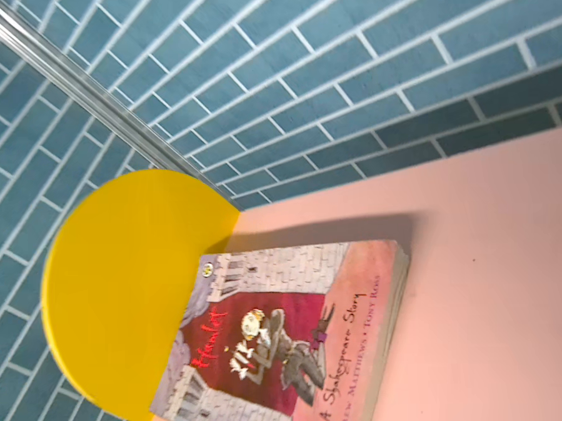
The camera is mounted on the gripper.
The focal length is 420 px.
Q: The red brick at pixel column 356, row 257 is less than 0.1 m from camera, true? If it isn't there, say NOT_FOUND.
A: NOT_FOUND
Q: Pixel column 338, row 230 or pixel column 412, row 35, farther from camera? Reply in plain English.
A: Pixel column 412, row 35 is the more distant one.
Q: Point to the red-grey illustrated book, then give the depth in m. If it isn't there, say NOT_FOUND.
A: column 284, row 356, 0.262 m
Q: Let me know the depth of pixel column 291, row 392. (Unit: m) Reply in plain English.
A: Approximately 0.245 m.
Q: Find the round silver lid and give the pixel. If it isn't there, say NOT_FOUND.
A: NOT_FOUND
